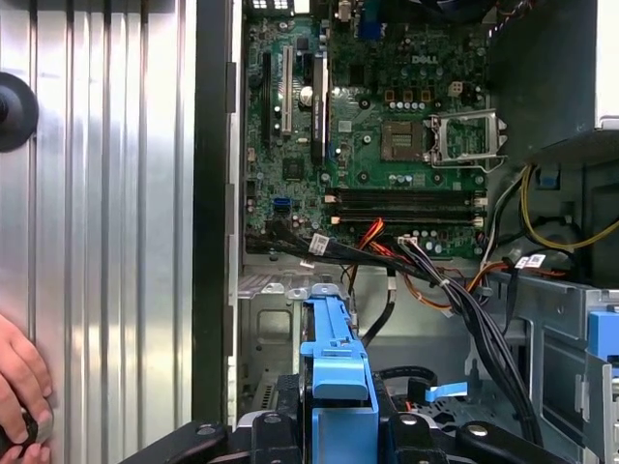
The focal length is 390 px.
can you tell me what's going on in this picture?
a gripper with a blue part in the middle is over an opened desktop computer, with a green board and bundles of cables inside, while a person's hand rests on a ridged metal surface at the left.
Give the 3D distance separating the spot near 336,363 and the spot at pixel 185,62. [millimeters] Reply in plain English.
About 388mm apart.
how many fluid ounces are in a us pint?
there are 16 fluid ounces in a us pint.
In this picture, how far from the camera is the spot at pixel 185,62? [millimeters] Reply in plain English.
It's about 409mm away.
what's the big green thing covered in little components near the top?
it's a computer motherboard.
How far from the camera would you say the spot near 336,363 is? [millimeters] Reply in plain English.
Close to 129mm.
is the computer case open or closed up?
it's open, with the insides showing.
